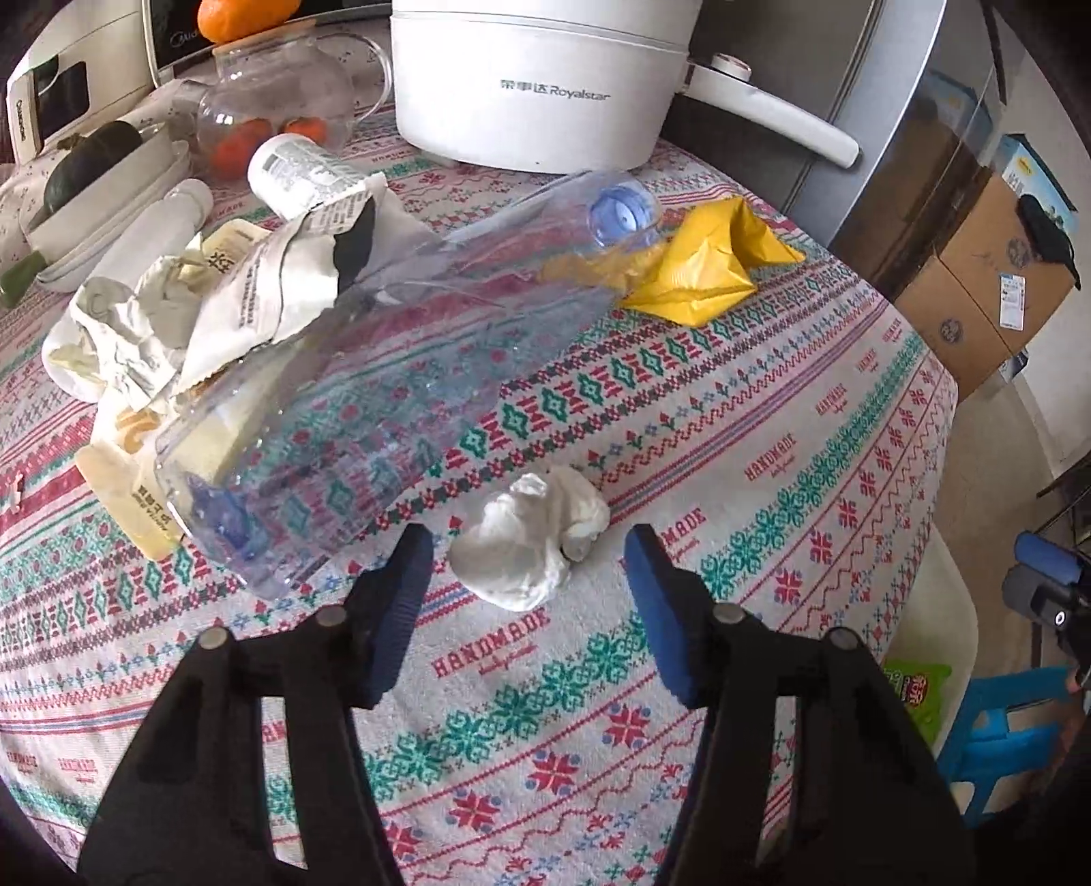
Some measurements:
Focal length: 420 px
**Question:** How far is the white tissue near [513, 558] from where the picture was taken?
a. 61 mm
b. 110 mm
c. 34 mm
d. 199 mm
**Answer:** b. 110 mm

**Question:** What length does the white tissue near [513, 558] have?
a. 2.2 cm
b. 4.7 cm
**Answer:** b. 4.7 cm

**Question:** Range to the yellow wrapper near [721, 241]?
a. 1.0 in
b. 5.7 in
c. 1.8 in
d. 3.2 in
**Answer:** b. 5.7 in

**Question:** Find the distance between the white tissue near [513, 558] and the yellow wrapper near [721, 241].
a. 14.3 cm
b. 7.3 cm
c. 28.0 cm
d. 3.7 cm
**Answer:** a. 14.3 cm

